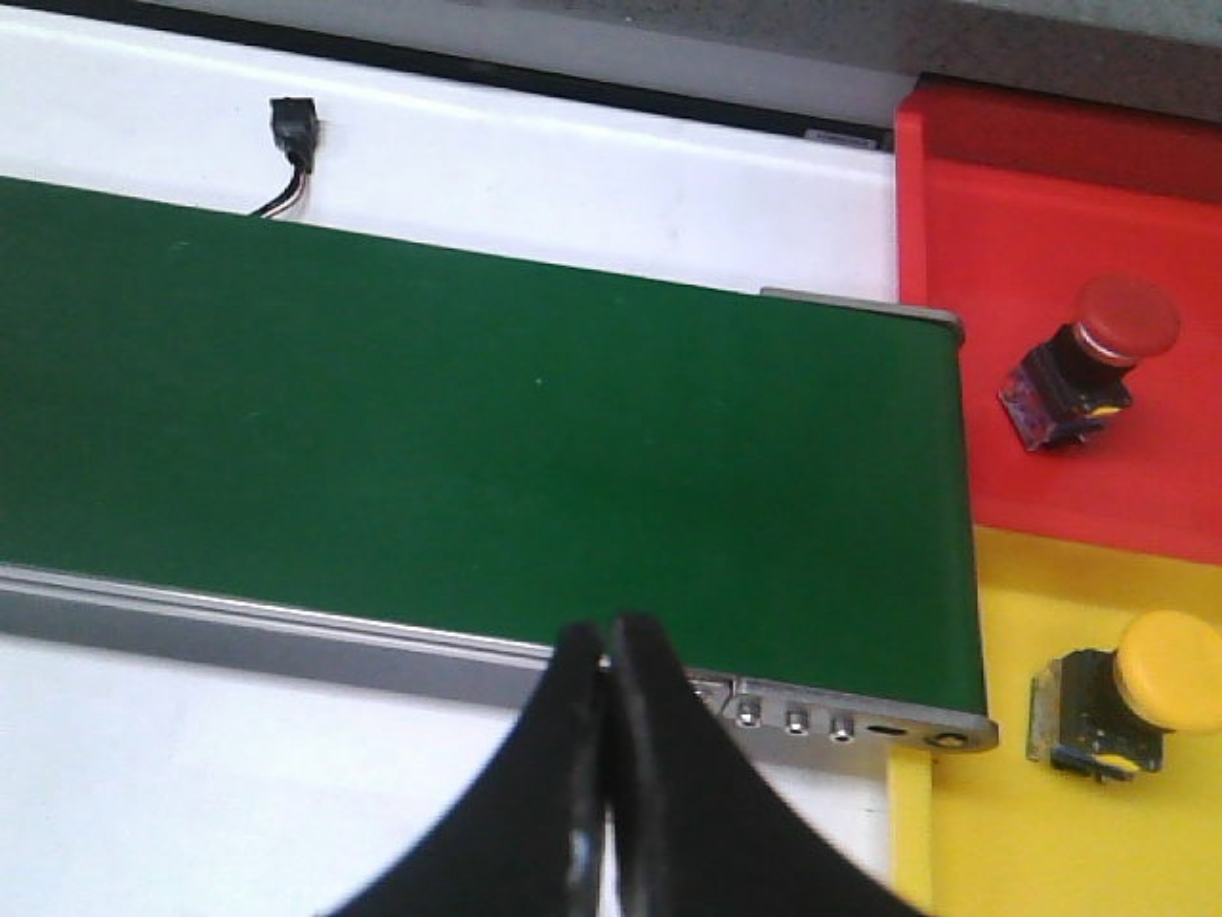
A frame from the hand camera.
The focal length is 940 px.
Operator: which one closer to camera, the yellow button @ column 1169, row 654 or the red button @ column 1131, row 316?
Robot: the yellow button
Operator: How much jaw opening does the red button @ column 1131, row 316 require? [mm]
Robot: 36 millimeters
